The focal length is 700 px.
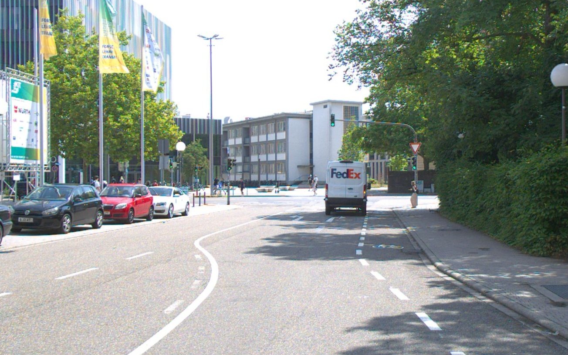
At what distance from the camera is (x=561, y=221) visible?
45.8 ft

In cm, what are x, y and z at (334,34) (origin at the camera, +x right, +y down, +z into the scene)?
(251, -680, 3504)

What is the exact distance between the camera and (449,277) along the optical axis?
11.4 m

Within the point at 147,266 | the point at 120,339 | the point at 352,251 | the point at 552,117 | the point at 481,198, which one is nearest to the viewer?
the point at 120,339

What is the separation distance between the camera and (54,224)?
22.1 meters

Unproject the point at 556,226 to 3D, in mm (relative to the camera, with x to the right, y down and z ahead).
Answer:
(5674, 974, 14299)

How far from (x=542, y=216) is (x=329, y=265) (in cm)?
463

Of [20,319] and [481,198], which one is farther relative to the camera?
[481,198]

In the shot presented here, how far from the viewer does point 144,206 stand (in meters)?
29.3

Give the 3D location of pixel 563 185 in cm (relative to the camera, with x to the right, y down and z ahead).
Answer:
(557, 16, 1363)

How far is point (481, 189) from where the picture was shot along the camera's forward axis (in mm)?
22501

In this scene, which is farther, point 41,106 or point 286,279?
point 41,106

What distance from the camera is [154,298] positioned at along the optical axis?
370 inches

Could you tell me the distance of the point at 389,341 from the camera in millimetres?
6822

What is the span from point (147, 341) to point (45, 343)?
96 cm

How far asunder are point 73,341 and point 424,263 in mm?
8169

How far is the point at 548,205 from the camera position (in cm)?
1362

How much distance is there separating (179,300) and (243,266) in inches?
152

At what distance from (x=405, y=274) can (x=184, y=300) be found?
4237 millimetres

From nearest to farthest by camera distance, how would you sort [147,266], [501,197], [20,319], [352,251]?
1. [20,319]
2. [147,266]
3. [352,251]
4. [501,197]

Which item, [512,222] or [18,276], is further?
[512,222]

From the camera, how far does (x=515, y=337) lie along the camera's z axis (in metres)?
6.85

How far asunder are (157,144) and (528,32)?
3045cm
